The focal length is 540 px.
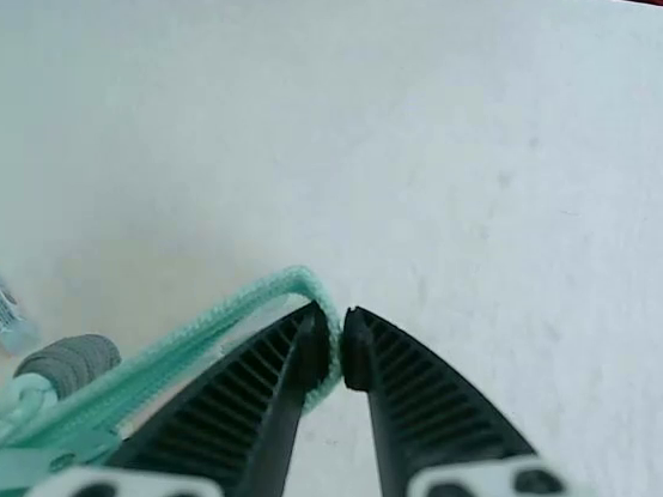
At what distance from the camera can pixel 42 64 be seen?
1.268ft

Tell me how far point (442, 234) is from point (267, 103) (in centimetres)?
14.6

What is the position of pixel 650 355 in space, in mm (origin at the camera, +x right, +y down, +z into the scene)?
(179, 60, 305)

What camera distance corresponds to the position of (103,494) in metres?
0.08

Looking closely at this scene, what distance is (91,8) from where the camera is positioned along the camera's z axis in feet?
1.29

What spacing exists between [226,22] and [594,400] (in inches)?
13.31

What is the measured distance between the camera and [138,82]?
1.236 ft

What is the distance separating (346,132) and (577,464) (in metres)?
0.23

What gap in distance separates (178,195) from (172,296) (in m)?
0.07

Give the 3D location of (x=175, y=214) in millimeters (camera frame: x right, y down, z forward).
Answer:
(-100, -22, 350)

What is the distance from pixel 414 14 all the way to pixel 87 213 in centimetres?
25.6

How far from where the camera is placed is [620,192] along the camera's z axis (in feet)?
1.08

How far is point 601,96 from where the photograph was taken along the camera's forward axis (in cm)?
34.6

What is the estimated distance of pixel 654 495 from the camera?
0.943 ft

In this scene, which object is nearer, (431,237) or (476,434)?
(476,434)

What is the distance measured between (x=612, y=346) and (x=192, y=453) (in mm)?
285

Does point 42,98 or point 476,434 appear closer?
point 476,434

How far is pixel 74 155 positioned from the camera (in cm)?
36.6

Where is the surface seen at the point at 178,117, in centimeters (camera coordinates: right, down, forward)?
(-10.3, -8.8, 36.8)

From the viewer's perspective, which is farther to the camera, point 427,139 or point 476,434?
point 427,139

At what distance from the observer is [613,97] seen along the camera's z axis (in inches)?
13.60
